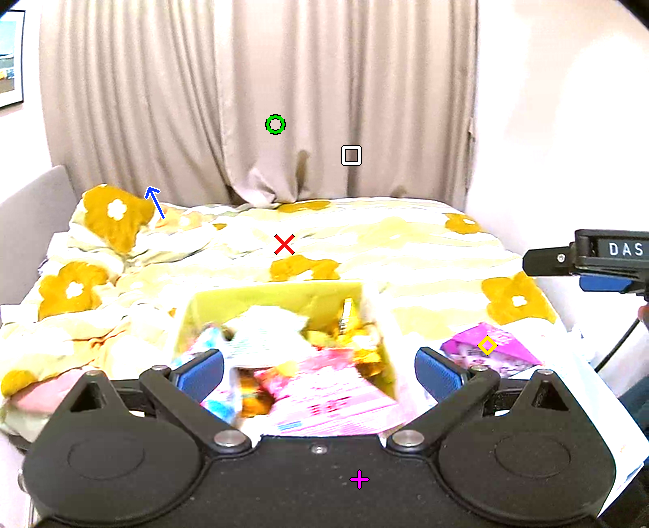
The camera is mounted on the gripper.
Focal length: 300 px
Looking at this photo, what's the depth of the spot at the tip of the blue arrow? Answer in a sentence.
The range from the camera to the spot at the tip of the blue arrow is 128 cm.
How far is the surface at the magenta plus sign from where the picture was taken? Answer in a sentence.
From where the picture was taken, the surface at the magenta plus sign is about 5 cm away.
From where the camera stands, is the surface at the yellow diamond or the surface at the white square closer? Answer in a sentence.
In this photo, of the surface at the yellow diamond and the surface at the white square, the one closer to the camera is the surface at the yellow diamond.
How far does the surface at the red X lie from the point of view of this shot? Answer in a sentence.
The surface at the red X has a depth from the camera of 108 cm.
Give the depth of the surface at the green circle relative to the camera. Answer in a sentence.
Measured from the camera, the surface at the green circle is 116 cm away.
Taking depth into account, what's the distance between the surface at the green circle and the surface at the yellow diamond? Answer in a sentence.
The actual distance between the surface at the green circle and the surface at the yellow diamond is close to 119 cm.
